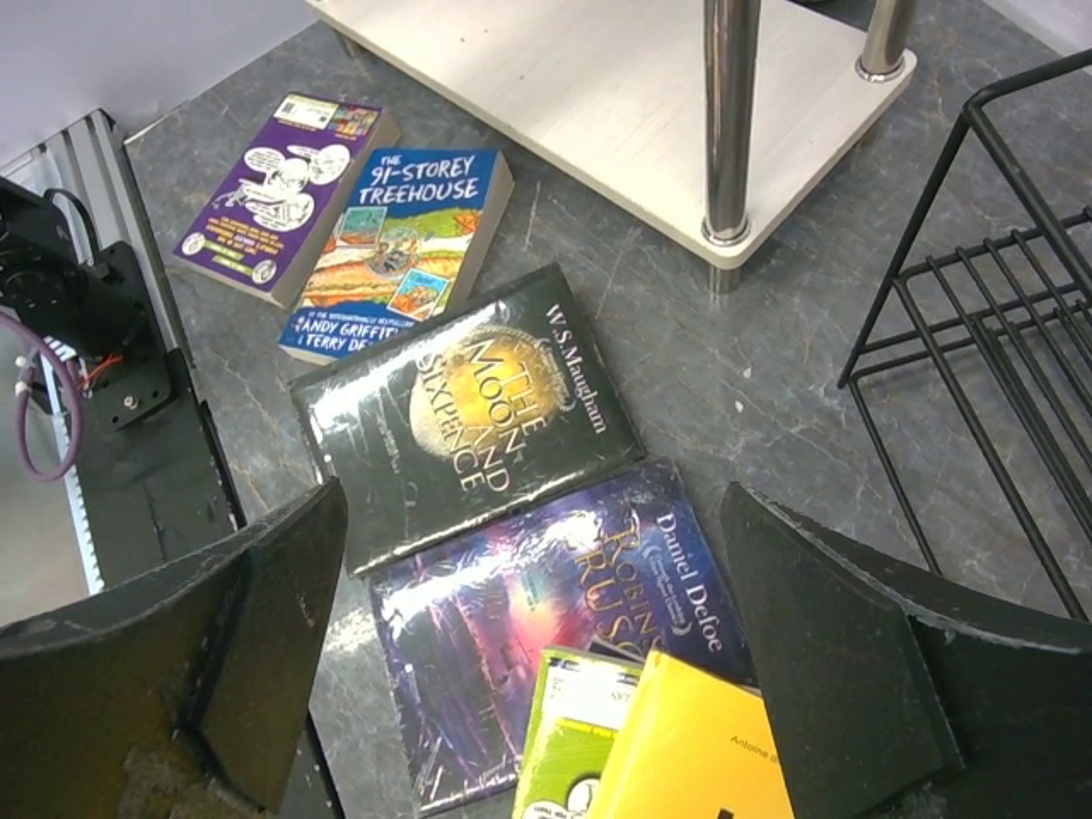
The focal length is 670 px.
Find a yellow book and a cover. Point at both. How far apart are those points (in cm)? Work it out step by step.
Yellow book: pixel (691, 755), depth ~ 31.8 cm
Cover: pixel (608, 562), depth ~ 41.2 cm
Offset across the image ~ 7.8 cm
Depth offset = 41.2 - 31.8 = 9.4 cm
Total distance = sqrt(offset across the image**2 + depth offset**2) = sqrt(7.8**2 + 9.4**2) = 12.2 cm
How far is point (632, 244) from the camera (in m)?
0.514
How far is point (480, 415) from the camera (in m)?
0.456
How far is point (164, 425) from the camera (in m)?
0.549
